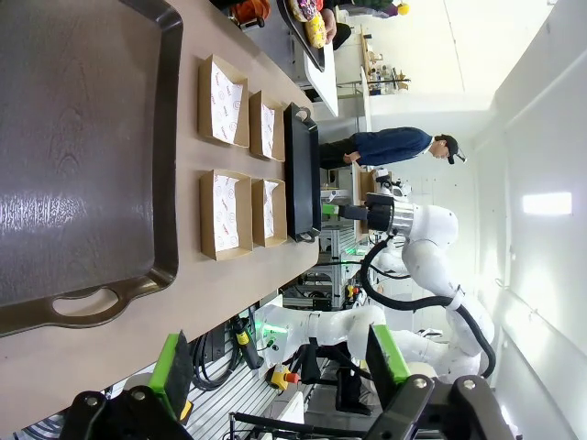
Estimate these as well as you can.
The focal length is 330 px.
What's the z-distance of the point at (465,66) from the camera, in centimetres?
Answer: ~363.2cm
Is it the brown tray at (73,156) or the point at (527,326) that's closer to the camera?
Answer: the brown tray at (73,156)
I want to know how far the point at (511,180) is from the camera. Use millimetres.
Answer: ~3052mm
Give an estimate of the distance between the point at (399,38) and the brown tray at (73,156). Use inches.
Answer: ~187.1in
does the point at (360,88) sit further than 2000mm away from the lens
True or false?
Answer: true
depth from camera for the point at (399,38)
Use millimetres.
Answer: ~3938mm
